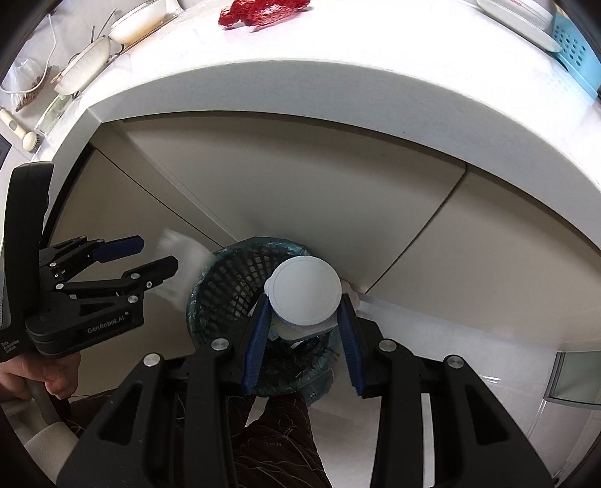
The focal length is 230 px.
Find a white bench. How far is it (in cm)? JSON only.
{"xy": [300, 67], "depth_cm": 8.4}
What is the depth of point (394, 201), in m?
0.19
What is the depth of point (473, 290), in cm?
29.7
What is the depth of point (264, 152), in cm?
19.8
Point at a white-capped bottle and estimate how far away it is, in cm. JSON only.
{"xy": [303, 291], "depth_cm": 11.1}
